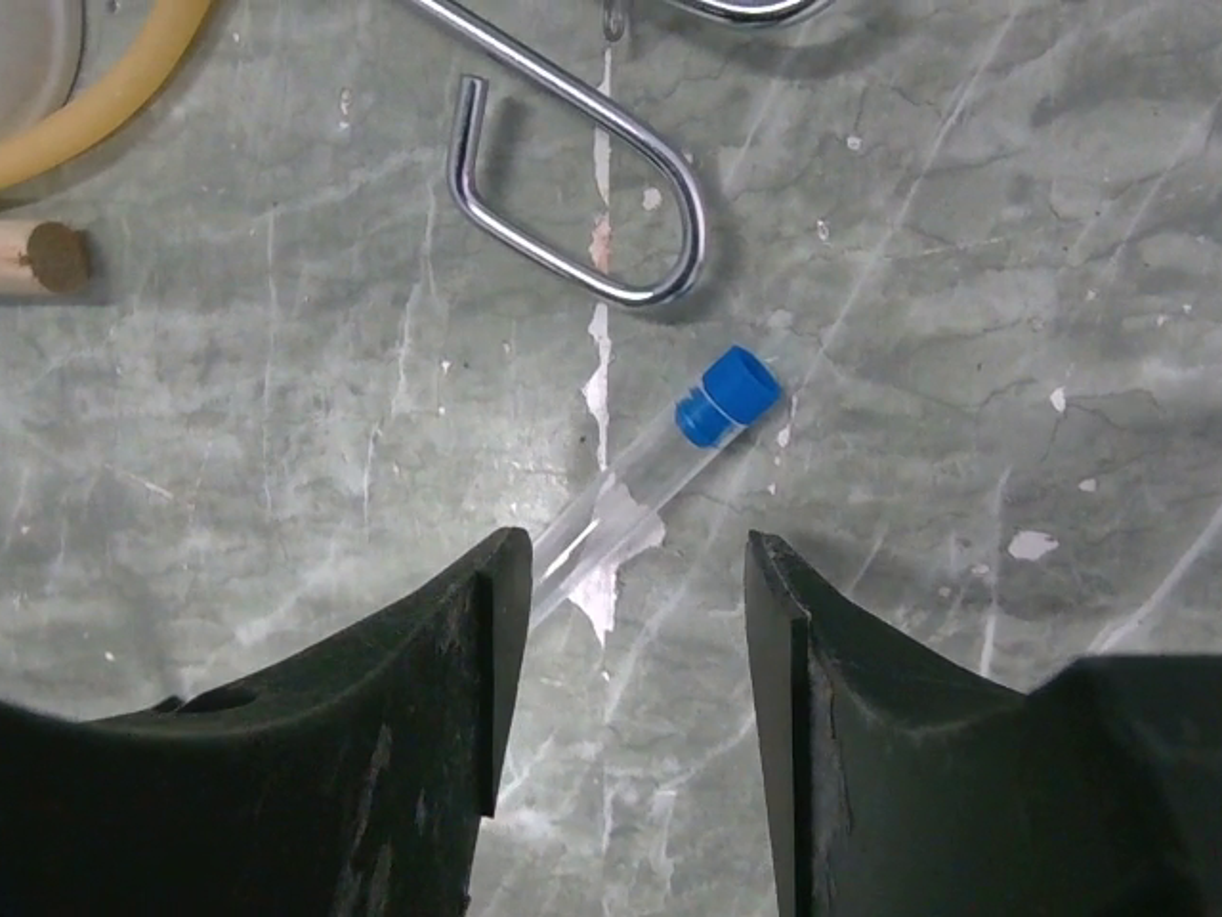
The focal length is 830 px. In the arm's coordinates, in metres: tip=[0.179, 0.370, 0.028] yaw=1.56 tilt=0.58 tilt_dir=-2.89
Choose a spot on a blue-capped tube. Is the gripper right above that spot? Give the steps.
Blue-capped tube: pixel (667, 461)
Spot straight below the gripper: (658, 517)
Error right in the image ≈ 0.002 m
Error up in the image ≈ 0.012 m
Image right, in the arm's axes = (cos(yaw), sin(yaw)) = (cos(1.56), sin(1.56)) = (0.011, 1.000)
Image up, in the arm's axes = (-sin(yaw), cos(yaw)) = (-1.000, 0.011)
Move = error right × image right + error up × image up = 0.002 × (0.011, 1.000) + 0.012 × (-1.000, 0.011) = (-0.012, 0.002) m
New position = tip + move = (0.179, 0.370) + (-0.012, 0.002) = (0.167, 0.372) m
Distance to move = √((-0.012)² + 0.002²) = 0.012 m
Lined up (within 0.02 m)? 0.012 < 0.02, so yes
